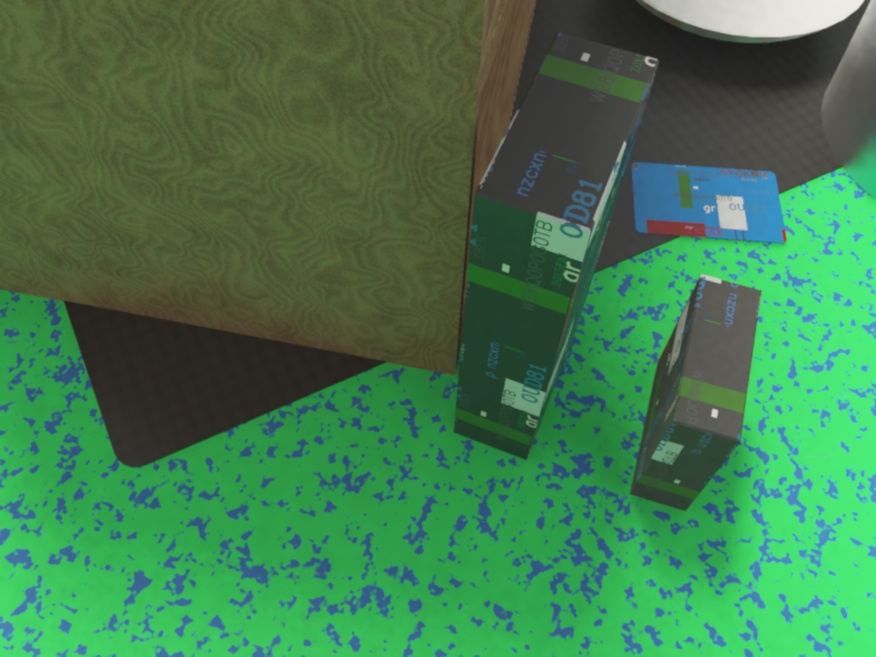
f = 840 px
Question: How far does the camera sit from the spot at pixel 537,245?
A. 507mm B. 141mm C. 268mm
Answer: C

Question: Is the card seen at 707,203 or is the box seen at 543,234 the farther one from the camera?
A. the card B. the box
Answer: A

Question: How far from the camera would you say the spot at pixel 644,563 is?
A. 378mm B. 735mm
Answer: A

